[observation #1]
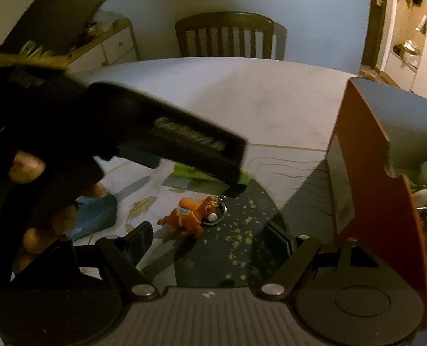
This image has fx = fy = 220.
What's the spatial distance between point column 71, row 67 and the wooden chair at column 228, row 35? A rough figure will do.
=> about 70 centimeters
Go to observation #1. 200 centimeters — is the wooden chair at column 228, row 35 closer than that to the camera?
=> yep
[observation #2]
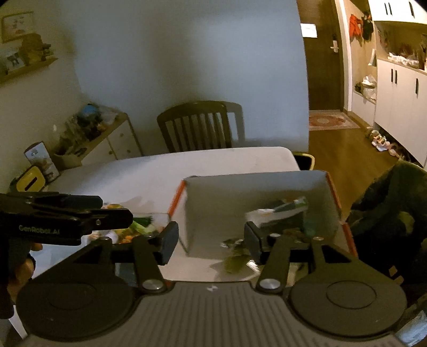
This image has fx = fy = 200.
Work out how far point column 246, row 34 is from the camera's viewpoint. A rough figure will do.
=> about 93 centimeters
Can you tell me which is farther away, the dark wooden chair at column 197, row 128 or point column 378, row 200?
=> the dark wooden chair at column 197, row 128
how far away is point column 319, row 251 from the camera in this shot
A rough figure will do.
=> about 7 centimeters
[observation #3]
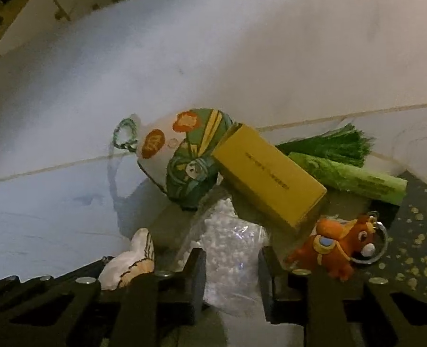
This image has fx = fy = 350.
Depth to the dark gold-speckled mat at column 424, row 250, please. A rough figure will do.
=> about 18 centimeters
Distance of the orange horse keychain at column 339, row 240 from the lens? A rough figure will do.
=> about 19 centimeters
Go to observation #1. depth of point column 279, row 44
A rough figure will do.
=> about 95 centimeters
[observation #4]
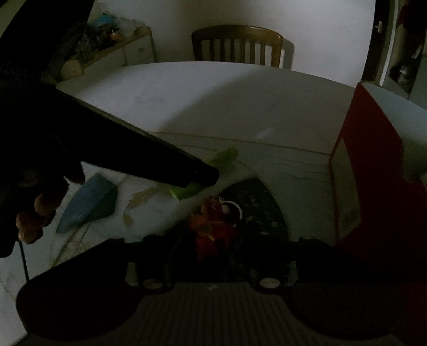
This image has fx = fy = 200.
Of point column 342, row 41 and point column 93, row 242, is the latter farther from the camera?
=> nope
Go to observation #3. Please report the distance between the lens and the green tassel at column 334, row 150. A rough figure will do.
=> about 23 centimeters
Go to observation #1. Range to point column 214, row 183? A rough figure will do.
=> about 23 centimeters
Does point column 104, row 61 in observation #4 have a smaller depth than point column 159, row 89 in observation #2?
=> yep
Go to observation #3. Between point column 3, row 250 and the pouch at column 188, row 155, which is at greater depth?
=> point column 3, row 250
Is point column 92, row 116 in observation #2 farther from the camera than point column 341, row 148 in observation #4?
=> yep
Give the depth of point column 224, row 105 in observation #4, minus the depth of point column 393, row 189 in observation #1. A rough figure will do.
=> 19 centimeters
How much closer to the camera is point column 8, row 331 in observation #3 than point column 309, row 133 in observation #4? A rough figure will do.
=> 18 centimeters
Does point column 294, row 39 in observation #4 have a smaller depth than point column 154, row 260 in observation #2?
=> nope
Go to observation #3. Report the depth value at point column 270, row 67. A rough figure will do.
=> about 30 centimeters
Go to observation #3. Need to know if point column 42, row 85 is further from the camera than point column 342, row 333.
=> yep
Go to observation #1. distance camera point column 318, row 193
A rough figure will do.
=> about 21 centimeters
